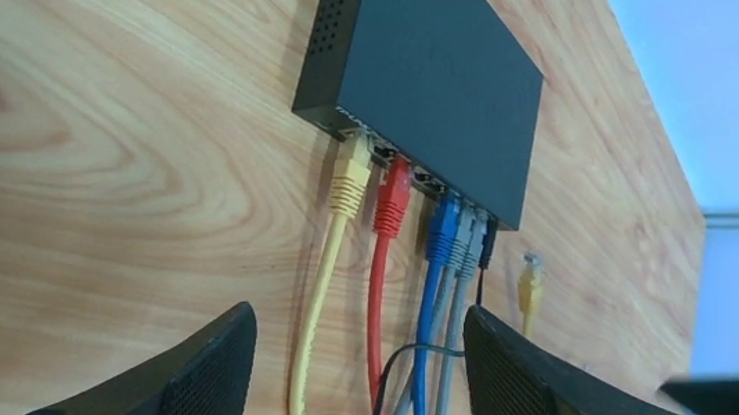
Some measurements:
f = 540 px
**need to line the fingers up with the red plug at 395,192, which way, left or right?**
right

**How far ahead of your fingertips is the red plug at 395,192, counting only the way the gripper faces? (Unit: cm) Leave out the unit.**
9.1

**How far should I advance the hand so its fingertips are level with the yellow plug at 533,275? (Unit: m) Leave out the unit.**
0.134

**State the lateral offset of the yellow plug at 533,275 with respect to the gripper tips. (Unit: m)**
right: 0.111

